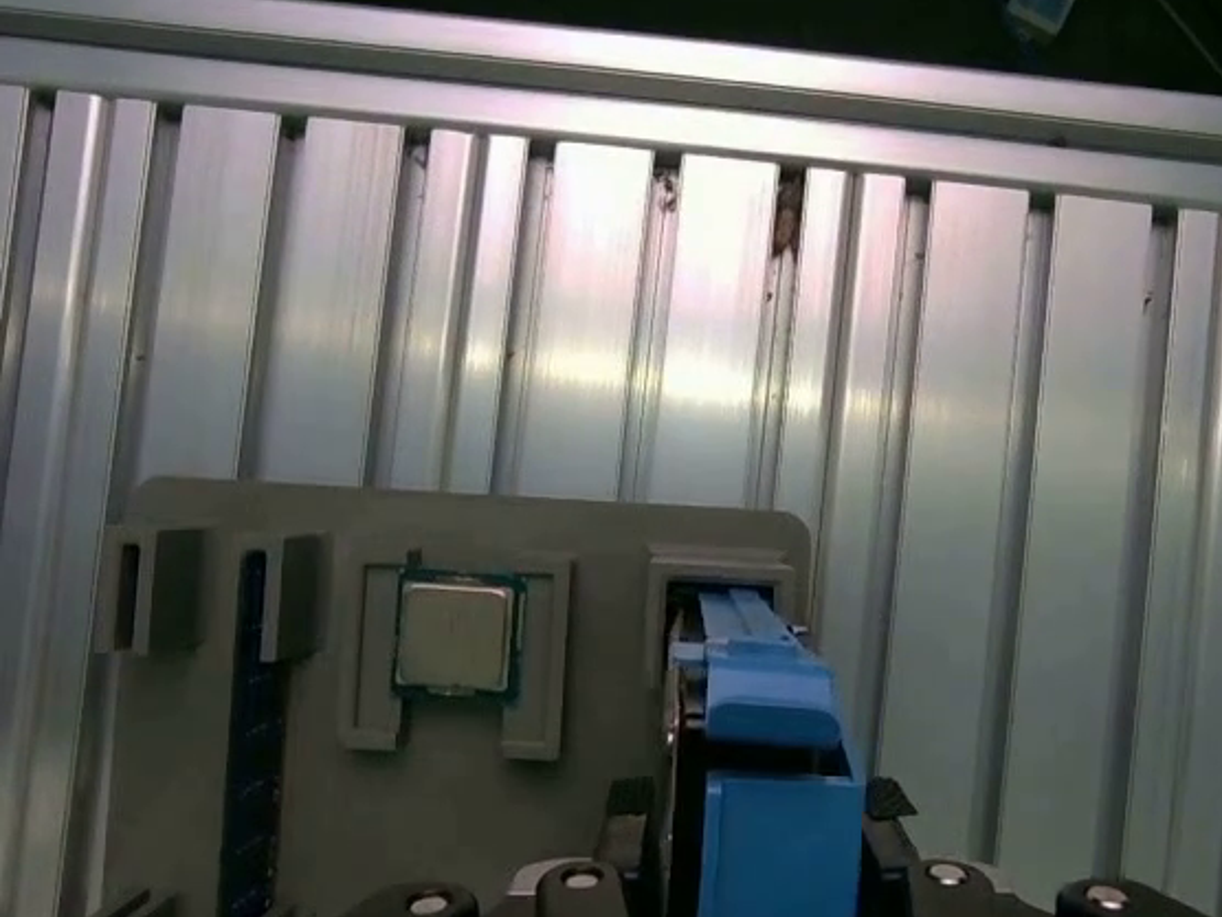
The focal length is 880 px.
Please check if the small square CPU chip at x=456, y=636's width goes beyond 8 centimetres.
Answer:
No.
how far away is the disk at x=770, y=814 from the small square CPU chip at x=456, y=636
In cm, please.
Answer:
15.9 centimetres.
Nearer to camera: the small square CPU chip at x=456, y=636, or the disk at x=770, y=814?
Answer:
The disk.
